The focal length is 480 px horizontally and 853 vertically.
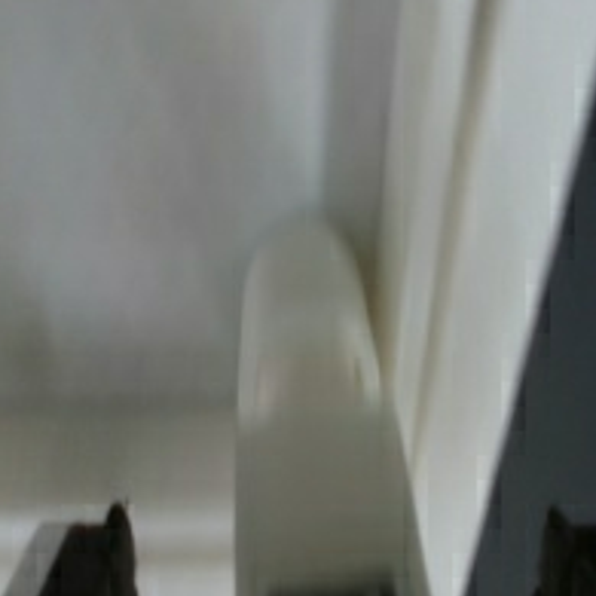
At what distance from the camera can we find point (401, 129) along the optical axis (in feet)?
0.36

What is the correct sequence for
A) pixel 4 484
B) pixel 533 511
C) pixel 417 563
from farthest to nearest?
pixel 533 511, pixel 4 484, pixel 417 563

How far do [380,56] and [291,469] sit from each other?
0.06m

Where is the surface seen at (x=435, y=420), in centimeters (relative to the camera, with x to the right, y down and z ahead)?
(3.3, 1.7, 11.5)

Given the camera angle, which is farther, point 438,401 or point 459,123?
point 438,401

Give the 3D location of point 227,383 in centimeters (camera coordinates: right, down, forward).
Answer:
(-2.0, 1.4, 13.8)

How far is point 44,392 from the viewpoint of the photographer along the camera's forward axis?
13.5cm

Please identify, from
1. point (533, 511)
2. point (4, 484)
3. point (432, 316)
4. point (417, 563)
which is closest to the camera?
point (417, 563)

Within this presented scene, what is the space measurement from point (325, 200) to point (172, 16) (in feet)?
0.14

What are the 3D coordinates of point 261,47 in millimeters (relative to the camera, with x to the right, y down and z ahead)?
(-8, -32, 110)

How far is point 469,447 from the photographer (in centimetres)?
11.8

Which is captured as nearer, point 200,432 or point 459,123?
point 459,123

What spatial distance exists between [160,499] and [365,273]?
0.06 metres

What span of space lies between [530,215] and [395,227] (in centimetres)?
2.8

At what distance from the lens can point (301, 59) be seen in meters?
0.11

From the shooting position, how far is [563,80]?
89 millimetres

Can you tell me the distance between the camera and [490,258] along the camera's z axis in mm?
101

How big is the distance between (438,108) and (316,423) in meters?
0.04

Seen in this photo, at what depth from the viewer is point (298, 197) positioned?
0.400 feet

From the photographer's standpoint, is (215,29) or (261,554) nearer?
(261,554)

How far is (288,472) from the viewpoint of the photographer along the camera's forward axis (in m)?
0.09

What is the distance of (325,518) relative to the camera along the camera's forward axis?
0.277 ft
